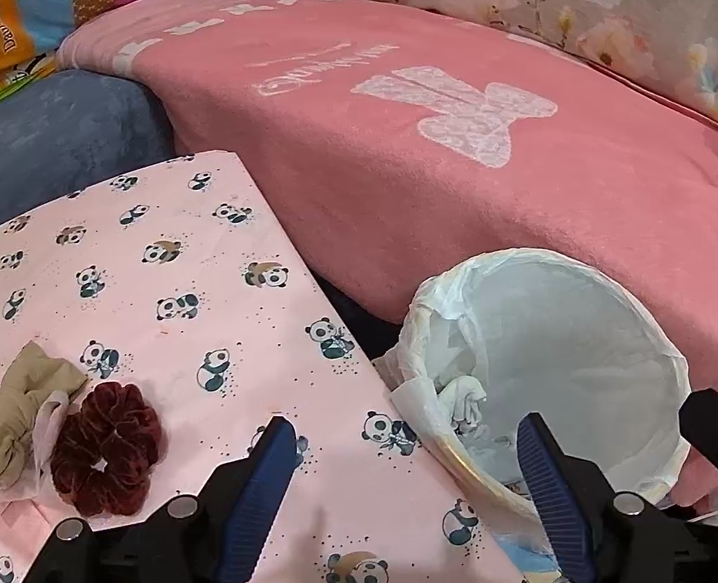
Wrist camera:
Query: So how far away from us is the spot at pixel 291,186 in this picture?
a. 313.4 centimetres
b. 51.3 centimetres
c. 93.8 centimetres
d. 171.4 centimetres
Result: b. 51.3 centimetres
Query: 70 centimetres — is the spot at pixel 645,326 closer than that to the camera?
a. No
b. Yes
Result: b. Yes
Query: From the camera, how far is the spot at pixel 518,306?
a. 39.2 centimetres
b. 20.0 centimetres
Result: a. 39.2 centimetres
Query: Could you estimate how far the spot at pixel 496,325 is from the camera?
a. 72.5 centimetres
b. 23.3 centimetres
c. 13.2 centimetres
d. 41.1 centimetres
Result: d. 41.1 centimetres
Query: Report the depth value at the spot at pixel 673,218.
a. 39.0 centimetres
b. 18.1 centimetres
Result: a. 39.0 centimetres
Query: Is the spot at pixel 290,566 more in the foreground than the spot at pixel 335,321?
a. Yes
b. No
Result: a. Yes
